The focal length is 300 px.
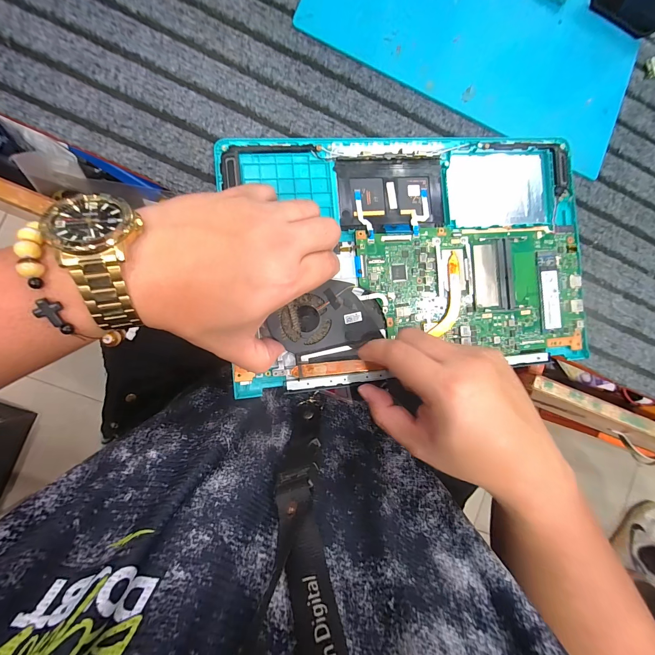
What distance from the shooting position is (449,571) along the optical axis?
0.715 feet

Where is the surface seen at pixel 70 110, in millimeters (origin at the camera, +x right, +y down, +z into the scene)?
(-220, -185, 260)

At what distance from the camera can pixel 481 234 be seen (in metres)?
0.30

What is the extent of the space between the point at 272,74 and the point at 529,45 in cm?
27.1

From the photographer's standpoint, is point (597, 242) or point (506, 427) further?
point (597, 242)

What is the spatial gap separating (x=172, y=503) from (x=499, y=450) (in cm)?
20.1

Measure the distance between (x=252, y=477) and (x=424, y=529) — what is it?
0.15m

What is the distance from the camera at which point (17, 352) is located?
15.2 centimetres

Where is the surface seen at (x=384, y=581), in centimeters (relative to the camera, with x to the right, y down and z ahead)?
(3.7, 16.4, 19.6)

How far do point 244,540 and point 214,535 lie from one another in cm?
1.8

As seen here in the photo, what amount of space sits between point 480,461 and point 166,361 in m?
0.38

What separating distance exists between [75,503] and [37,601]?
40 millimetres

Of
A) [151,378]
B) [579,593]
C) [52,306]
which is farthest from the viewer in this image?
[151,378]

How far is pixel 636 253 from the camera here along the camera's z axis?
340 millimetres

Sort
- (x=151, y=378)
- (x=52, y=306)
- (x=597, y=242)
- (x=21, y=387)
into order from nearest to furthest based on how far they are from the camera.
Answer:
(x=52, y=306) < (x=597, y=242) < (x=151, y=378) < (x=21, y=387)

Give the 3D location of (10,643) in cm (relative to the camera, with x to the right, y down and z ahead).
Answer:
(-13.1, 13.0, 12.5)

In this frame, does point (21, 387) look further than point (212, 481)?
Yes

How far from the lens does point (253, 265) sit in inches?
7.04

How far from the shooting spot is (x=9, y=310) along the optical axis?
14.6 cm

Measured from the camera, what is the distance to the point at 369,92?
298 millimetres

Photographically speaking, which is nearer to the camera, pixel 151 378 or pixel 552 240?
pixel 552 240

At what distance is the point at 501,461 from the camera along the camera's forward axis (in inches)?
7.77

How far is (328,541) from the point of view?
211 mm
